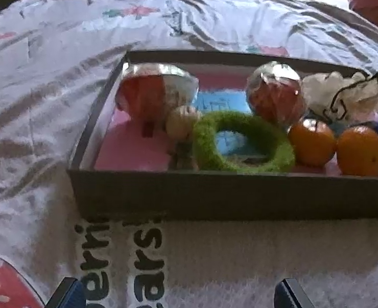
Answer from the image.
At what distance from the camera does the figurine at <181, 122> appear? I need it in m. 0.231
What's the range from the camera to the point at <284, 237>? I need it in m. 0.177
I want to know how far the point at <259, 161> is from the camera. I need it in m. 0.231
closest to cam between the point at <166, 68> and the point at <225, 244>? point at <225, 244>
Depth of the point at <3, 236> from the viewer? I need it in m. 0.168
